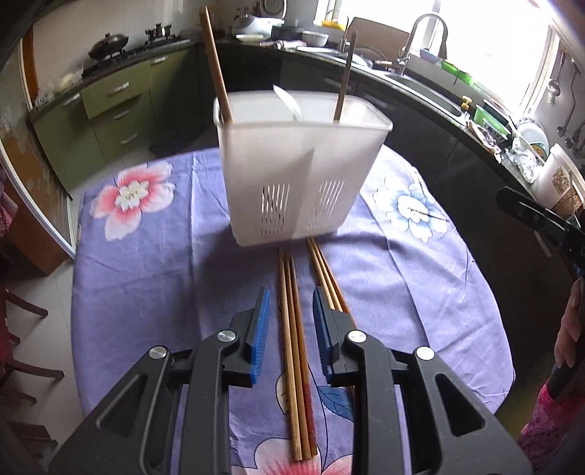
Prompt: How far from the camera would you say the sink counter at [431, 83] is (cm)? Use a full sentence.
Response: The camera is separated from the sink counter at [431, 83] by 80.7 centimeters.

Prompt: Which is further off, the surface at [336, 362] or the white slotted utensil holder at [303, 171]? Use a full sentence.
Response: Of the pair the surface at [336, 362] and the white slotted utensil holder at [303, 171], the one farther out is the white slotted utensil holder at [303, 171].

Prompt: What is the distance between the camera and the surface at [242, 130] (cm)? Use a full sentence.
Response: From the lens, the surface at [242, 130] is about 13.3 centimeters away.

Prompt: Check whether the surface at [448, 209] lies at a greater depth than the purple flowered tablecloth at [153, 263]. Yes or no?
Response: Yes.

